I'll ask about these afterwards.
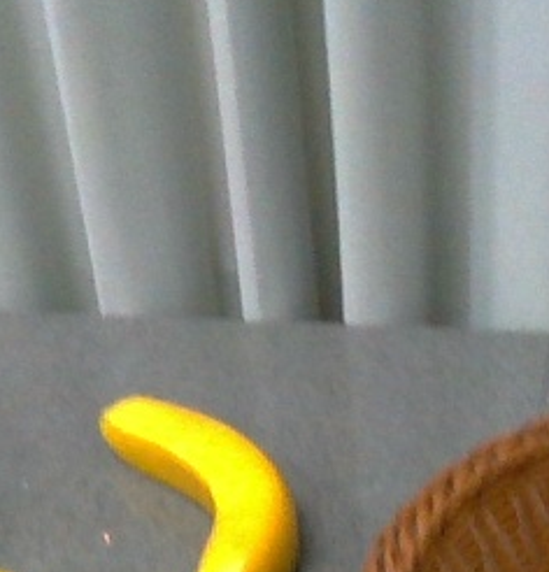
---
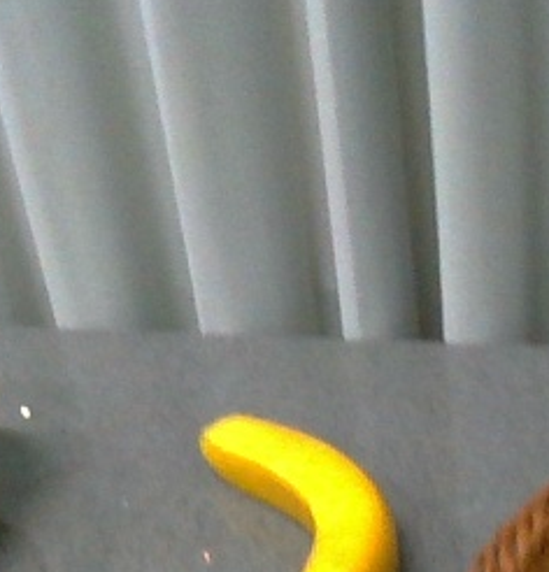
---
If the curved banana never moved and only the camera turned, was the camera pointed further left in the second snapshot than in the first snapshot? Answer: Yes
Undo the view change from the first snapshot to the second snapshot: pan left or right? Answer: Right
